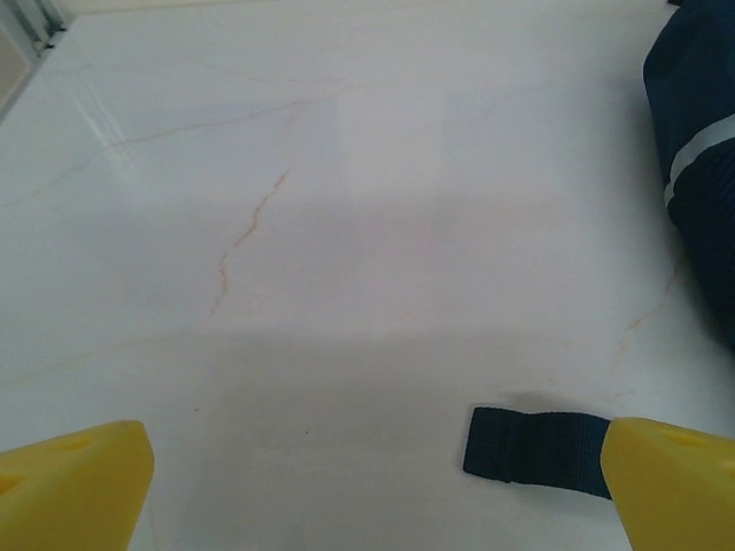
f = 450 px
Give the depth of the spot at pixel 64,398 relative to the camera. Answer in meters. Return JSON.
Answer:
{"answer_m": 0.192}
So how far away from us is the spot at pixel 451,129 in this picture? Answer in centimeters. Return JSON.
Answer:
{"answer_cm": 27.5}
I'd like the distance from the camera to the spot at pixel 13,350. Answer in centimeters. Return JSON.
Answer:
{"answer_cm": 20.8}
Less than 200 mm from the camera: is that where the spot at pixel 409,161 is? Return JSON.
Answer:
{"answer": false}
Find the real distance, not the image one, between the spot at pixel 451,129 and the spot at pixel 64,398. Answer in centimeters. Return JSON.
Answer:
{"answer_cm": 24.5}
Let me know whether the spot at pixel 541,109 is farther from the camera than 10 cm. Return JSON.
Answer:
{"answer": true}
